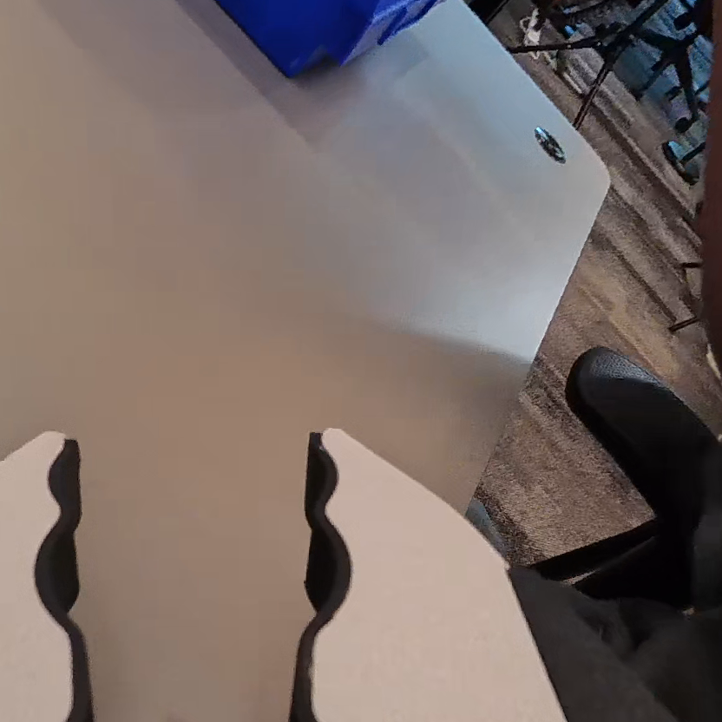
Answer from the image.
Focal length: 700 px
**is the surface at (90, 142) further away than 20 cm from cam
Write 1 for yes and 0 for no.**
1

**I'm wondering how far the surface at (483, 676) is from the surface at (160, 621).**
approx. 14 cm

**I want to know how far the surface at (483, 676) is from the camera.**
approx. 8 cm

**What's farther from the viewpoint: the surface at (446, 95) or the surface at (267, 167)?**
the surface at (446, 95)

